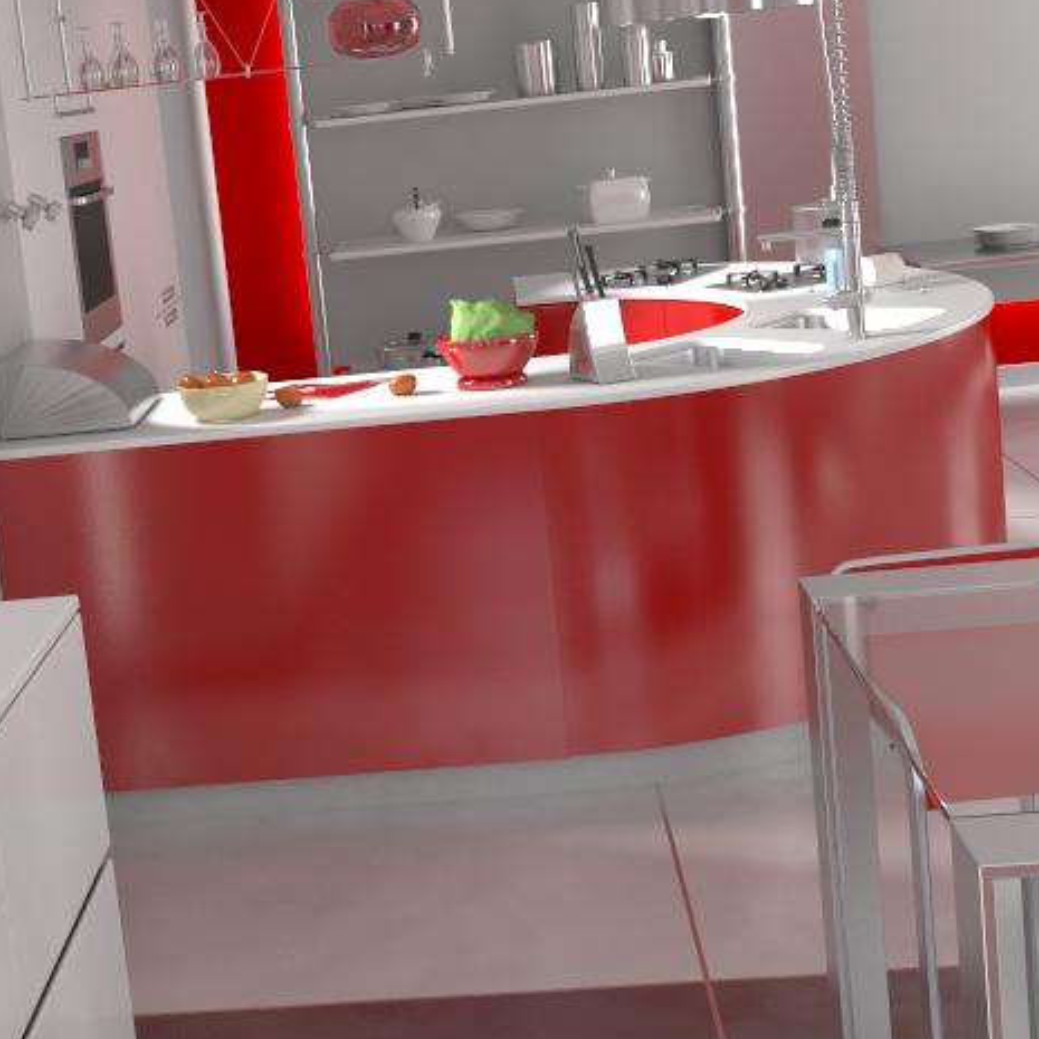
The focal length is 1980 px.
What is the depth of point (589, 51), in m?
7.51
